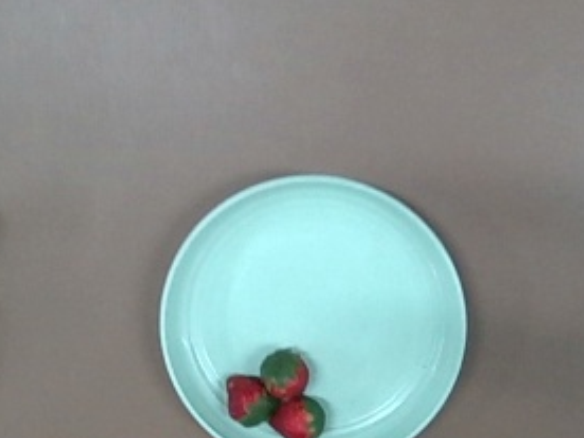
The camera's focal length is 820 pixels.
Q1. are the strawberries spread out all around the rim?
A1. no, they're bunched together in one spot near the bottom of the photo.

Q2. Guess how far the plate at (348, 265) is from the lens. Answer in m. Round it.
A2. 0.54

Q3. Estimate the distance that separates point (240, 252) and point (189, 20). Answer in m. Round it.
A3. 0.15

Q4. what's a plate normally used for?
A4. it's normally used for serving or eating food.

Q5. What is the depth value of point (358, 246), in m? Round it.
A5. 0.54

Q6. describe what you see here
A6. a round, pale mint-green plate sits on a plain brownish-grey surface. three red strawberries with green tops are clustered on it near the bottom of the view. the rest of the surface is mostly empty.

Q7. What's the camera depth reading for point (341, 305), in m? Round it.
A7. 0.55

